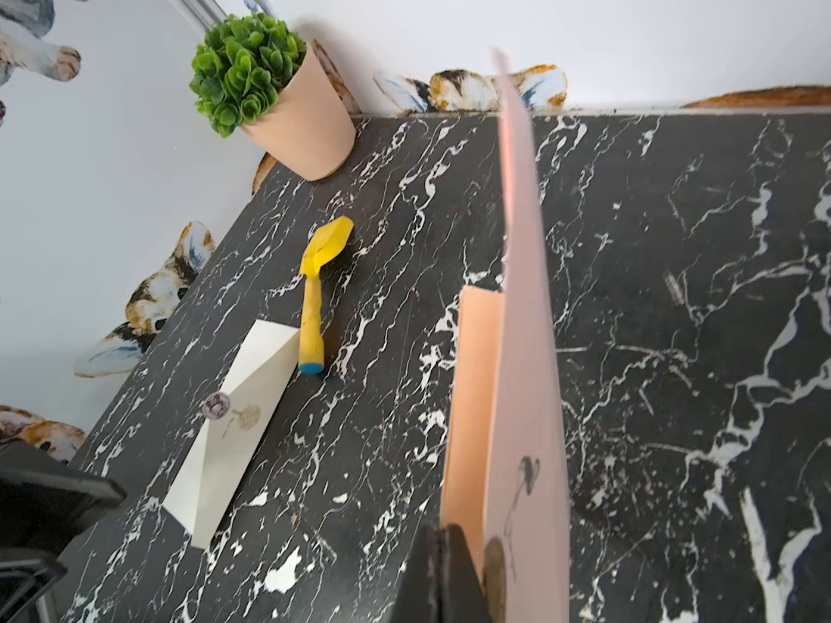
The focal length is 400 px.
the yellow toy scoop camera range (cm)	49
breadth of the white envelope at x=223, y=450 (cm)	5
